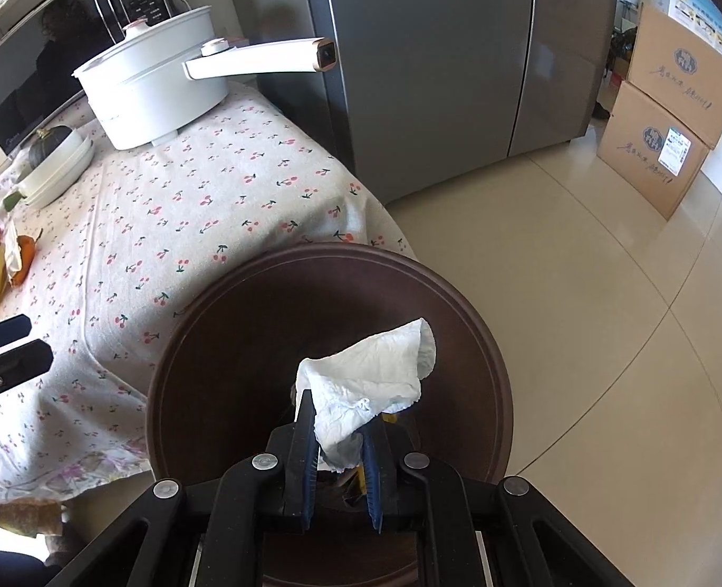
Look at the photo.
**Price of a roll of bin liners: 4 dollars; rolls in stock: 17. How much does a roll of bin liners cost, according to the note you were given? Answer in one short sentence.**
A roll of bin liners costs 4 dollars.

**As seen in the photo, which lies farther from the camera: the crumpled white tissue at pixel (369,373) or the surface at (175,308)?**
the surface at (175,308)

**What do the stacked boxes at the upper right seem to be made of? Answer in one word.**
Cardboard

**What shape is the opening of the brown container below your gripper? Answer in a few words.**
Round, like a circle

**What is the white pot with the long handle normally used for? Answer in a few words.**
Cooking food

